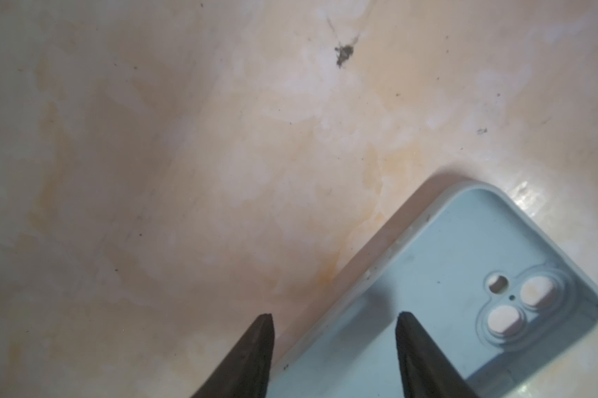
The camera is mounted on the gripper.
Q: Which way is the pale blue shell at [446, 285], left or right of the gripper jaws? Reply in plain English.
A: Right, I think.
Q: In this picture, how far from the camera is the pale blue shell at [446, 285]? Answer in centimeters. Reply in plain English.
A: Close to 10.3 cm.
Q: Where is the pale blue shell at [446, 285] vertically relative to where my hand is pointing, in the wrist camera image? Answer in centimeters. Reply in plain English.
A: It's 0.8 cm up.
